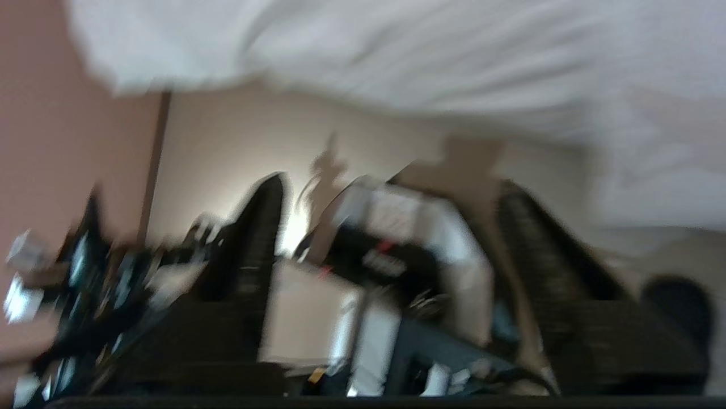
Weighing the spot at 433,34 against the spot at 651,39 for camera distance, the nearer is the spot at 651,39.
From the lens, the spot at 604,185 is about 14.6 inches away.
In this photo, of the spot at 656,259 and the spot at 34,54, the more distant one is the spot at 34,54.
For the spot at 629,66 versus the spot at 346,125, the deeper object is the spot at 346,125.
Straight-line distance, the spot at 34,54 to the spot at 604,185: 83.6 inches.
